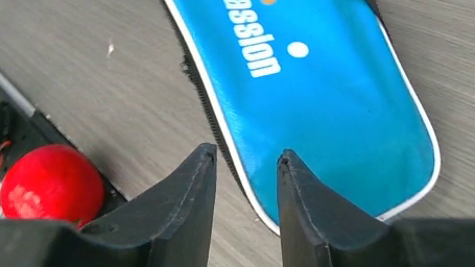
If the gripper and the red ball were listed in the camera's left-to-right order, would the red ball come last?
No
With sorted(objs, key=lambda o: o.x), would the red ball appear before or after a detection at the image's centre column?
Before
